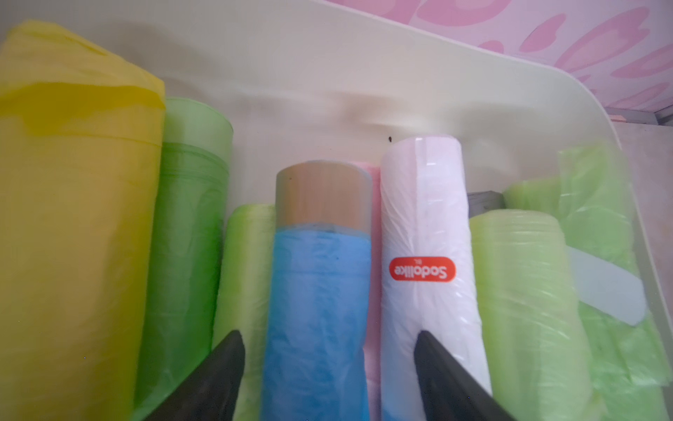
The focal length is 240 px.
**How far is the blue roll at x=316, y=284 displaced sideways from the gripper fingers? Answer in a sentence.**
It's 5 millimeters left.

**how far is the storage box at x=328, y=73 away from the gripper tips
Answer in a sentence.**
It measures 153 millimeters.

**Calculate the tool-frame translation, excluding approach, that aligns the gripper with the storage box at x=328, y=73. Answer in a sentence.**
Move 1 millimeter left and 94 millimeters up.

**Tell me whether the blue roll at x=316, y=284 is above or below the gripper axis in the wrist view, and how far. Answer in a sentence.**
Jog 25 millimeters up.

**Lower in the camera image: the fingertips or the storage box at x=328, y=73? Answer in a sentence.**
The fingertips are lower in the camera image.

